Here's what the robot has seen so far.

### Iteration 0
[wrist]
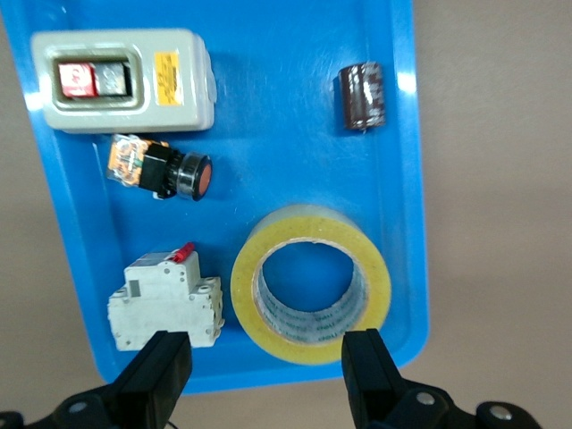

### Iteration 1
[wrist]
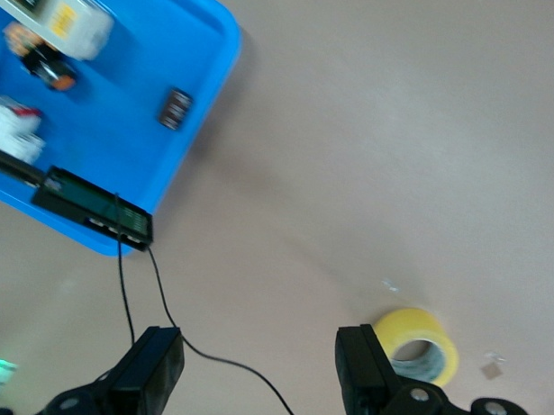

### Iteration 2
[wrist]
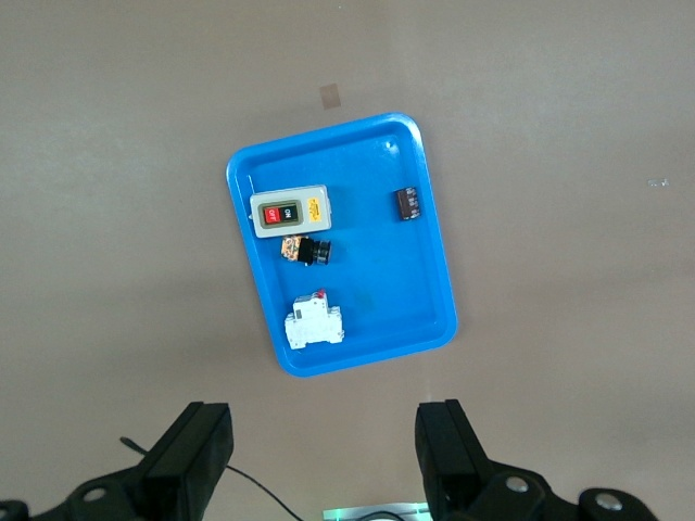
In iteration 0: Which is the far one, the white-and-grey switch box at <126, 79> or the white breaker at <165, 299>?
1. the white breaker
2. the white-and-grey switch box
1
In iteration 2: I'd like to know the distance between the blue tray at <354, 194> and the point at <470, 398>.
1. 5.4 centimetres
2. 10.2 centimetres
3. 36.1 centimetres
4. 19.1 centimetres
3

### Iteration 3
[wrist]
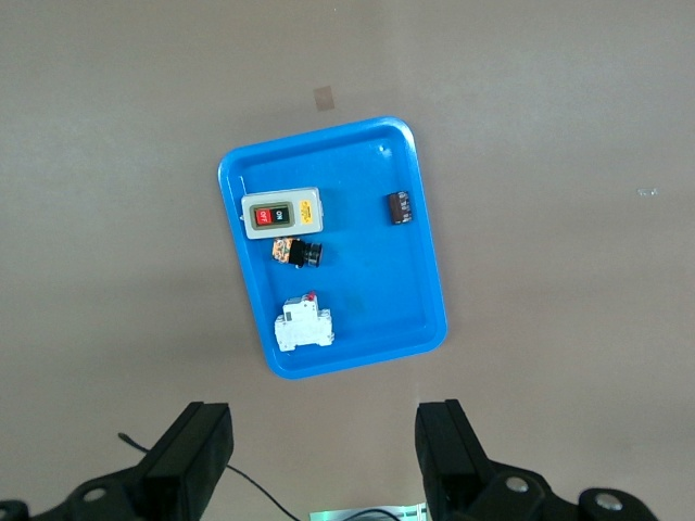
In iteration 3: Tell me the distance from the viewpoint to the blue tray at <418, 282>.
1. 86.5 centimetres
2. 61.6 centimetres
2
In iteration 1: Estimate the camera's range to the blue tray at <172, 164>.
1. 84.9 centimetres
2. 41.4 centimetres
2
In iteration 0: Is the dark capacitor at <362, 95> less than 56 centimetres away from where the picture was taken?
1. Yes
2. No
1
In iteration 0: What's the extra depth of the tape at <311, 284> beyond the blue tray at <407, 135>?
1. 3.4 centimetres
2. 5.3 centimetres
2
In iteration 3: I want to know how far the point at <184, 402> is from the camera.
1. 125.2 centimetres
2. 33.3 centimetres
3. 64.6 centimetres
3
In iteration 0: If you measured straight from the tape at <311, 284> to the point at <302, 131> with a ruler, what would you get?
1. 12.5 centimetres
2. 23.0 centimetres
1
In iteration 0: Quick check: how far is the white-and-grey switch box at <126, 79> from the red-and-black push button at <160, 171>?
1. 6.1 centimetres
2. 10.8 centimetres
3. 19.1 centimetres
1
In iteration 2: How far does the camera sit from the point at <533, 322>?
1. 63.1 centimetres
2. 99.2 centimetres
1
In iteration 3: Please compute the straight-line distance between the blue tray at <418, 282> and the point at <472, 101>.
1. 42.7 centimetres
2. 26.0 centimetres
2
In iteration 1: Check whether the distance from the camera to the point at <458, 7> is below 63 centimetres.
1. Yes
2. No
1
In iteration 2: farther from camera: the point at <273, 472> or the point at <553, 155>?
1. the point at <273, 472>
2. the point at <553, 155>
1
